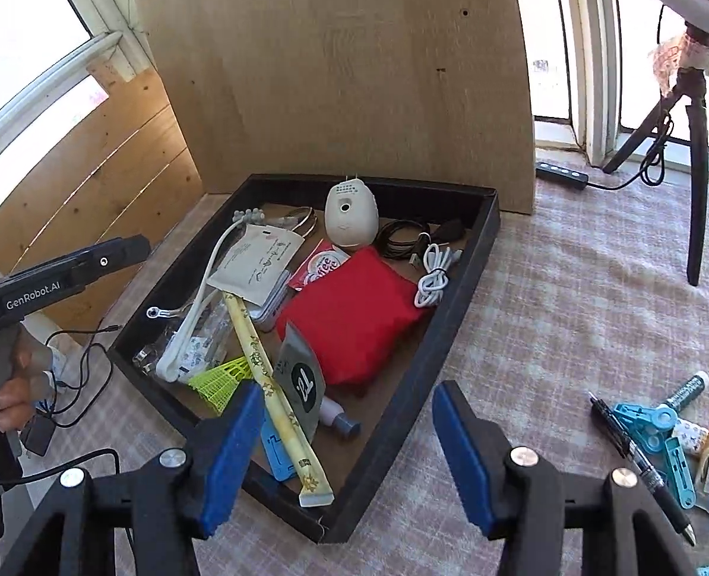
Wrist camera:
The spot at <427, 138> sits 13.9 inches from the camera.
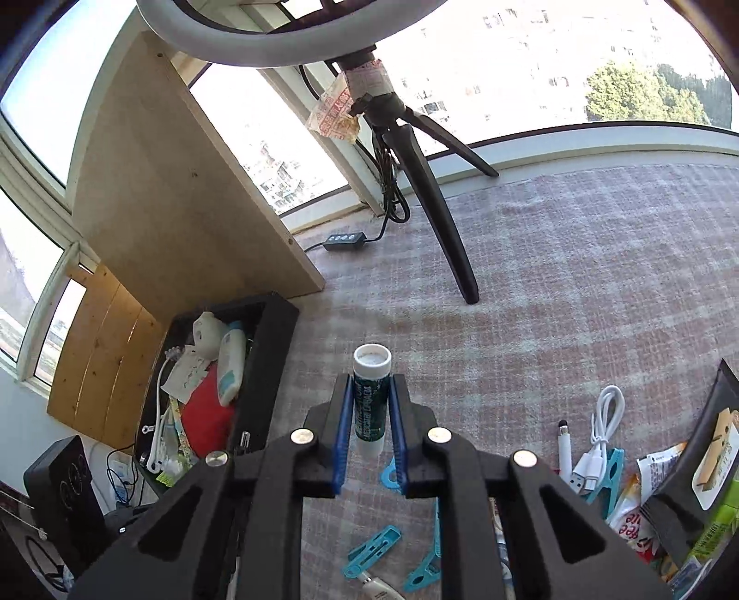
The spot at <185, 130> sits 8.1 inches from the camera.
